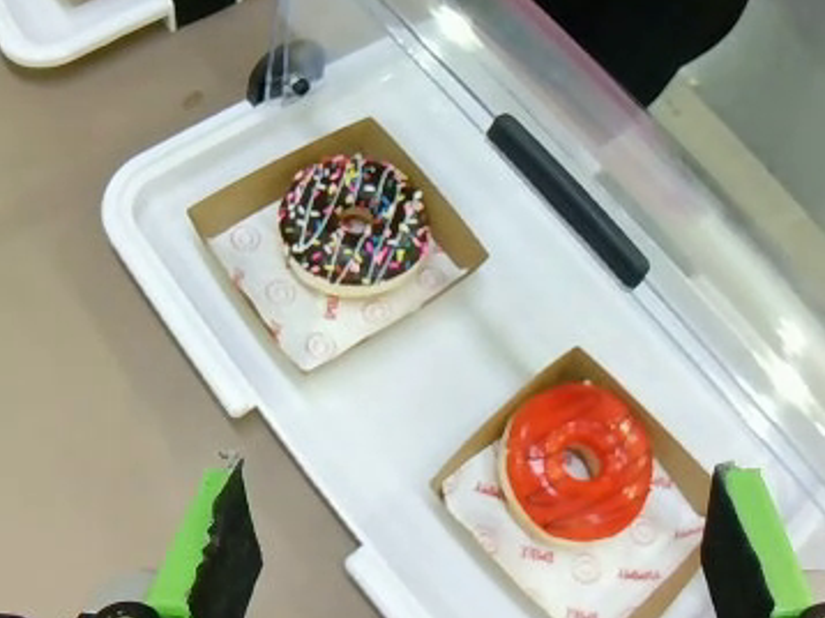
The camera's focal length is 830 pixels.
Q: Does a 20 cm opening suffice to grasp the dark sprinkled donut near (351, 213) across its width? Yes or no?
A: Yes
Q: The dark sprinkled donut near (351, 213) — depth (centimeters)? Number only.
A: 50.5
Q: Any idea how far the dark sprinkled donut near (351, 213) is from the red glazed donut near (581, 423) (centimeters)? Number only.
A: 18.6
